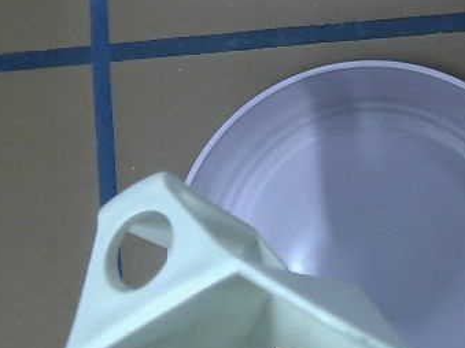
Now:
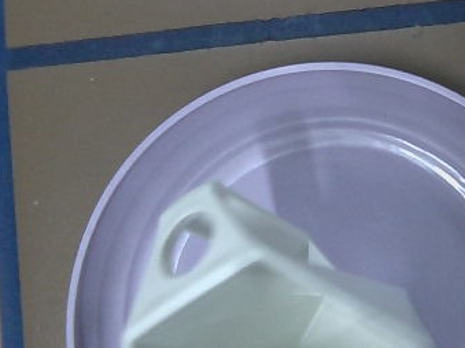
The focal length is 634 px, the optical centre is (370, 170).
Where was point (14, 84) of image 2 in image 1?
[115, 73]
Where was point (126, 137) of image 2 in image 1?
[206, 117]
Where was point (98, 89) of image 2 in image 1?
[183, 79]
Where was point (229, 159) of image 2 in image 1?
[290, 136]
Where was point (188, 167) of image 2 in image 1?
[258, 142]
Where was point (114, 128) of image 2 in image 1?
[196, 110]
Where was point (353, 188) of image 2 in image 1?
[387, 160]
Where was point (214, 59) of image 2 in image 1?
[277, 56]
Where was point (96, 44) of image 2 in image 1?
[182, 42]
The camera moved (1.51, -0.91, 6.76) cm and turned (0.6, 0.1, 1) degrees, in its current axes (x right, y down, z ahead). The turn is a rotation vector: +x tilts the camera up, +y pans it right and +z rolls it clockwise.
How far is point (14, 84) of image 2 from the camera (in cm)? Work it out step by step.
In image 1: (115, 73)
Lens distortion: small
Corrected for the turn = (115, 73) rotated by (-0.6, -0.1, -1) degrees = (113, 84)
Disparity in x = 113 - 14 = 99 px
Pixels from centre = 113 - 370 = -257 px
Depth = (focal length · move right - pixels from centre · move ahead) / disparity = (634 · 1.51 - (-257) · 6.76) / 99 = (957.34 - (-1737.32)) / 99 = 2694.66 / 99 = 27.2 cm
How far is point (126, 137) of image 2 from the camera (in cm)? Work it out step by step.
In image 1: (206, 117)
Lens distortion: small
Corrected for the turn = (206, 117) rotated by (-0.6, -0.1, -1) degrees = (204, 127)
Disparity in x = 204 - 126 = 78 px
Pixels from centre = 204 - 370 = -166 px
Depth = (focal length · move right - pixels from centre · move ahead) / disparity = (634 · 1.51 - (-166) · 6.76) / 78 = (957.34 - (-1122.16)) / 78 = 2079.5 / 78 = 26.7 cm
